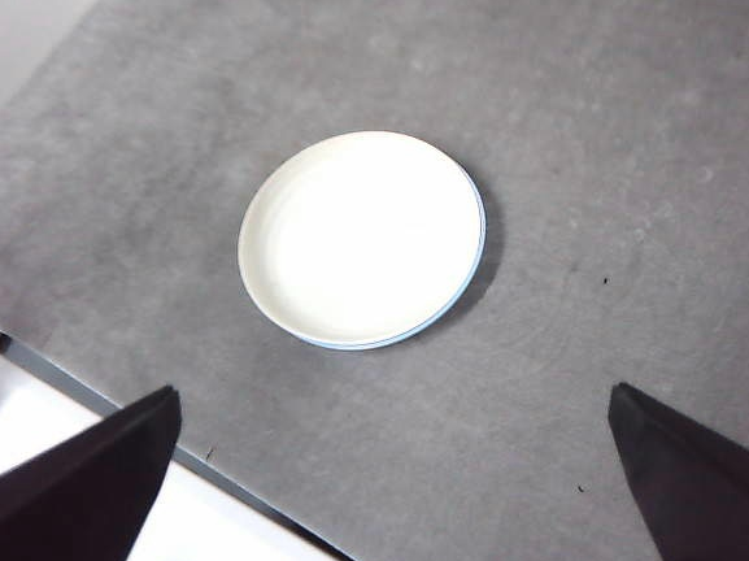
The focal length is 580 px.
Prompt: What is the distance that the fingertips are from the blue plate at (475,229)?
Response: Approximately 13.9 inches.

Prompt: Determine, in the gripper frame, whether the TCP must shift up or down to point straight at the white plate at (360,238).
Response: It's down.

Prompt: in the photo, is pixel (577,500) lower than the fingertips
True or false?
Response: True.

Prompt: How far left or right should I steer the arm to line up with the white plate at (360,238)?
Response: Maybe 1.2 inches left.

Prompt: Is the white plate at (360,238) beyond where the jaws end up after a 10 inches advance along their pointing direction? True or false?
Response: True

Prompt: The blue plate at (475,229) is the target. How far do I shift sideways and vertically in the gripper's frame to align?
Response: It's 2.5 inches right and 2.8 inches down in the gripper's frame.

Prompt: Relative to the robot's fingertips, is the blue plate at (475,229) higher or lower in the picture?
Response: The blue plate at (475,229) is higher in the picture.

